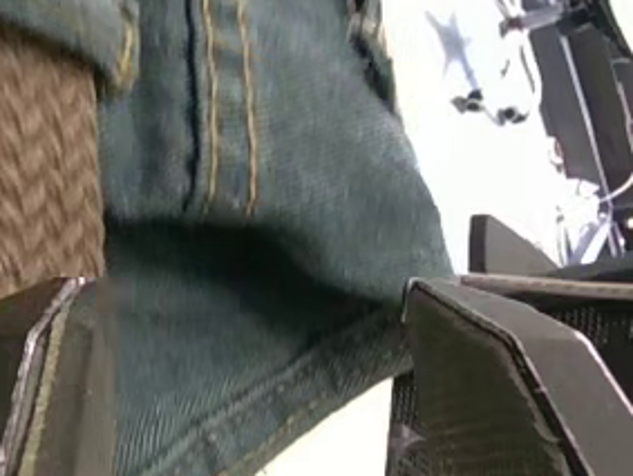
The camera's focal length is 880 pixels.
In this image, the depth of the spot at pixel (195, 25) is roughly 13.4 centimeters.
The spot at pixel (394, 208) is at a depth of 16.2 centimeters.
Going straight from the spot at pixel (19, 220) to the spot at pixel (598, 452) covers 6.5 centimeters.
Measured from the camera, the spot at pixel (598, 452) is 6.7 centimeters away.
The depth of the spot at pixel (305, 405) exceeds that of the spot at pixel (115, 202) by 3.4 centimeters.
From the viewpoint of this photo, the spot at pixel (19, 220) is 9.7 centimeters away.
